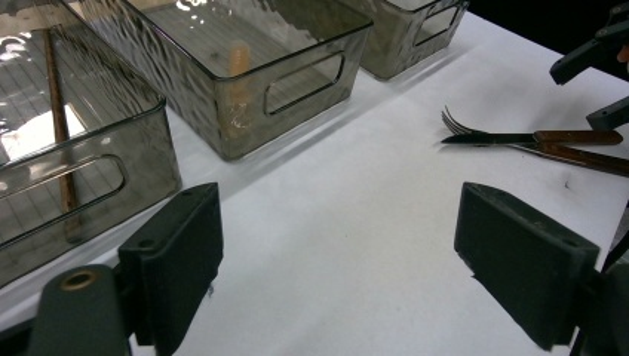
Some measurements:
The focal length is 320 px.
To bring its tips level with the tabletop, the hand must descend 10 centimetres.
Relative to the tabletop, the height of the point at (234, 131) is 3 centimetres.
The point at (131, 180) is 3 centimetres above the tabletop.
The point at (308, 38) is 3 centimetres above the tabletop.
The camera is 19 centimetres above the tabletop.
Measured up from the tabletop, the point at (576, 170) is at 0 centimetres.
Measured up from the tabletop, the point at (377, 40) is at 4 centimetres.
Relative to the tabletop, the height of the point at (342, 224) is 0 centimetres.
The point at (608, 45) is 8 centimetres above the tabletop.
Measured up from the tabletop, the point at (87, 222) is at 2 centimetres.
